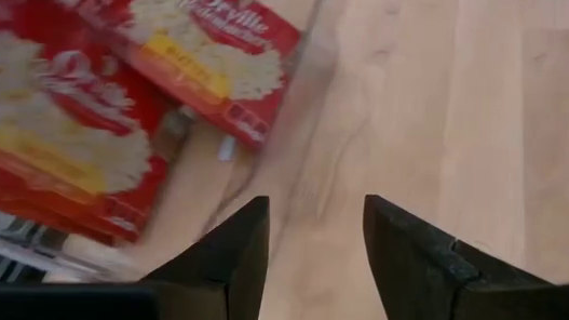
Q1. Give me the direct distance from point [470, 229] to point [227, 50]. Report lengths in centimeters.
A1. About 19.0 centimeters.

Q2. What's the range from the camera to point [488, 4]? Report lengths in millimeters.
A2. It's 278 millimeters away.

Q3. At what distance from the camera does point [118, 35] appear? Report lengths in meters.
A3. Maybe 0.219 meters.

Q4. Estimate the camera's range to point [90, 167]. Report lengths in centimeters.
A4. Estimated at 22.0 centimeters.

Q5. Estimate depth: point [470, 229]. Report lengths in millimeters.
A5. The camera is 201 millimeters from point [470, 229].

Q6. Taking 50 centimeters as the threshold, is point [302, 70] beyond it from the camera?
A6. No.

